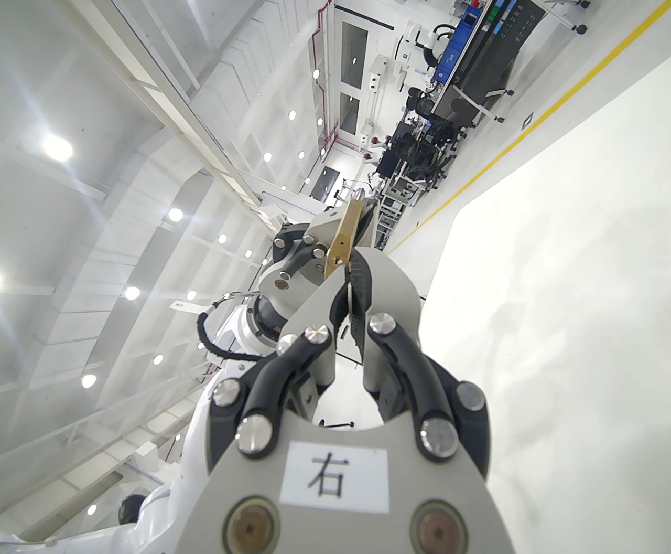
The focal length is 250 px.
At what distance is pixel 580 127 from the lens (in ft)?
0.91

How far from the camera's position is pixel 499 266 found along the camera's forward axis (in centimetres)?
33.7

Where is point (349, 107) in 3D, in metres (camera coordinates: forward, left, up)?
(5.982, -0.402, 3.618)

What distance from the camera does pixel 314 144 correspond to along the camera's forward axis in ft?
20.80

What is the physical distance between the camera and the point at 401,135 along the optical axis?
4.29 m

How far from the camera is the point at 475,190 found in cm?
248.7

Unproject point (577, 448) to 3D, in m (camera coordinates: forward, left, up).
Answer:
(0.149, -0.167, -0.130)

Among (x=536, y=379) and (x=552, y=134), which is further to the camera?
(x=552, y=134)

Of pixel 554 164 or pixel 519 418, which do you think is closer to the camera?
pixel 519 418

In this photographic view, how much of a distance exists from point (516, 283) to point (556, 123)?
6.431 feet

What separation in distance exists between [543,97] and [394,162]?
2.83 metres

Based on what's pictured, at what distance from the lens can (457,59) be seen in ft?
7.31

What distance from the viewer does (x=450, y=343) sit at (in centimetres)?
37.9

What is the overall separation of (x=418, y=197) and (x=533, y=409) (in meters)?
5.18

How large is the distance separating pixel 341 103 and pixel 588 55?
17.763 ft

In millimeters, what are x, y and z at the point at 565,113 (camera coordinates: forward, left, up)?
(1466, -1467, 905)

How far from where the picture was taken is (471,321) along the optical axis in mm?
349

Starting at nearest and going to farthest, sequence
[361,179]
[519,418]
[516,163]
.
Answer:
[519,418] < [516,163] < [361,179]

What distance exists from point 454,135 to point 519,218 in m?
4.43

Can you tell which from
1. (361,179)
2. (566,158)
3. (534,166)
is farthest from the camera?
(361,179)

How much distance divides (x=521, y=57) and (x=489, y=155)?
4.487ft

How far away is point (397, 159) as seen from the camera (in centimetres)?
450.8

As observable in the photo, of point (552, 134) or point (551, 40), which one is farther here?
point (551, 40)
